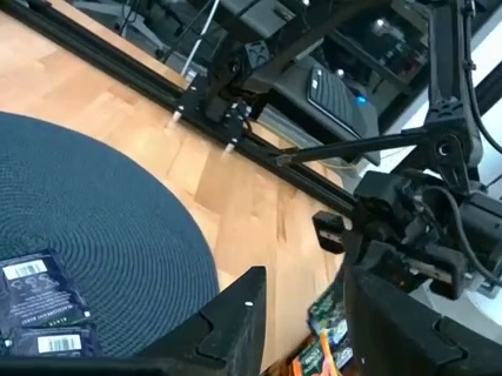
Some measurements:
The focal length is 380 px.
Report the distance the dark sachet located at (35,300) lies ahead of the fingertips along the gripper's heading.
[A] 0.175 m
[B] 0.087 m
A
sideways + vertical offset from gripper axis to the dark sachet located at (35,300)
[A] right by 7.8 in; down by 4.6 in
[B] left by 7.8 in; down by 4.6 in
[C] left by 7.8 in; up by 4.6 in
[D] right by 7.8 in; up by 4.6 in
B
